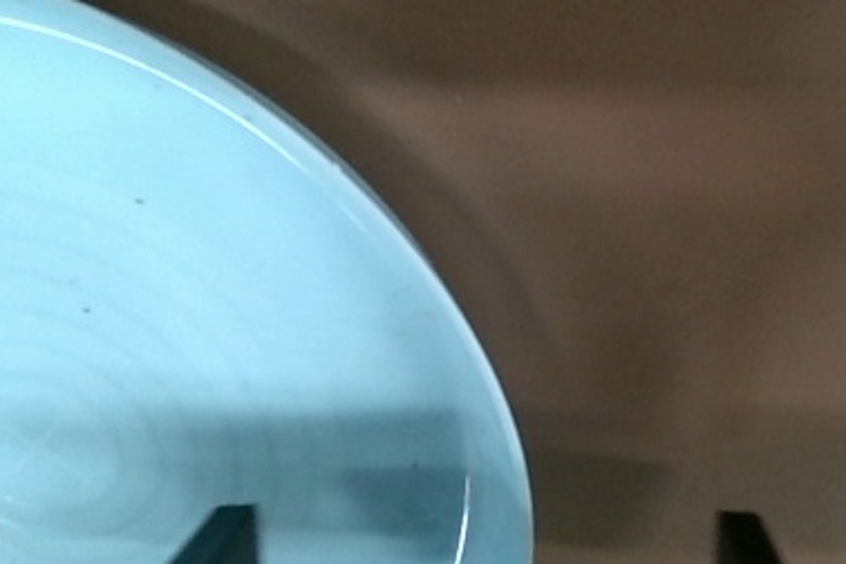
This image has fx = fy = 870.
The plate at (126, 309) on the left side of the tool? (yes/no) Yes.
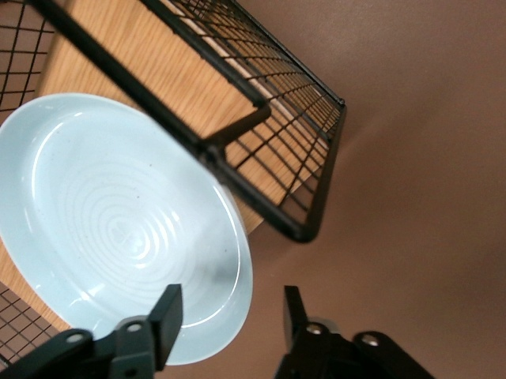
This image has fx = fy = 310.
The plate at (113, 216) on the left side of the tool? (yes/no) Yes.
